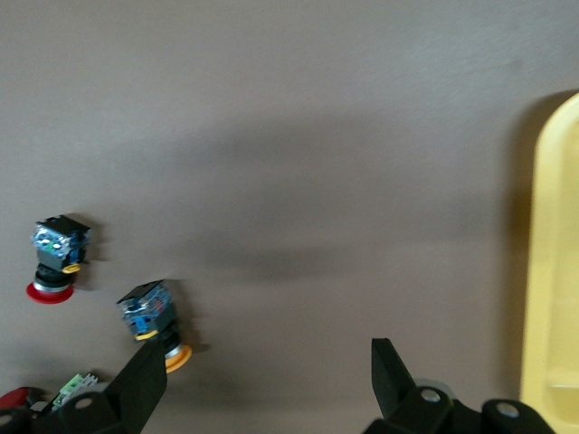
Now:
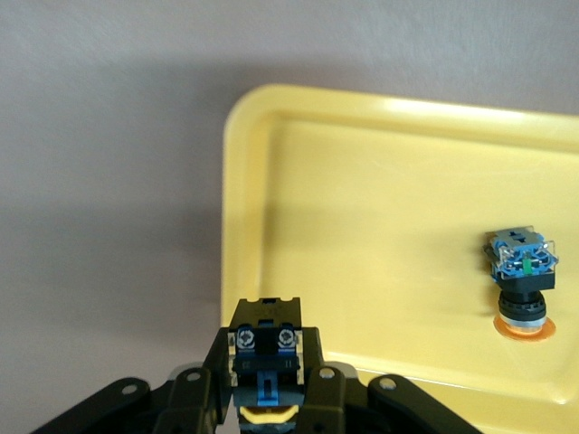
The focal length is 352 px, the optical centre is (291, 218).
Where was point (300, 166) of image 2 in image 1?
out of view
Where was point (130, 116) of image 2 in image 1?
[396, 155]
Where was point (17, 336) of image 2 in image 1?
[256, 406]
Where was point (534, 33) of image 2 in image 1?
out of view
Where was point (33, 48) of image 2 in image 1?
[296, 112]
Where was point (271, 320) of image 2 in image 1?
moved
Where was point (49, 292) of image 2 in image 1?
[294, 354]
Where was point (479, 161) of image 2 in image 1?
out of view
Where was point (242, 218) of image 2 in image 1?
[549, 232]
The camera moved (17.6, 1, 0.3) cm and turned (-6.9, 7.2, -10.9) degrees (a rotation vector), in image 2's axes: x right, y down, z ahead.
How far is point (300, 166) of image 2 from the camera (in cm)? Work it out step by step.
Same point in image 1: out of view, so can't triangulate
Depth ≈ 25.7 cm
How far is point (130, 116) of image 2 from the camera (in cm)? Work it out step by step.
Same point in image 1: (396, 155)
Lens distortion: small
Corrected for the turn = (396, 155) rotated by (6.9, -7.2, 10.9) degrees = (365, 130)
Parallax in x = 365 - 130 = 235 px
Pixels from centre = 365 - 291 = 74 px
Depth = (focal length * move right - pixels from centre * move ahead) / parallax = (352 * 17.6 - 74 * 0.3) / 235 = (6195.2 - 22.2) / 235 = 6173 / 235 = 26.3 cm
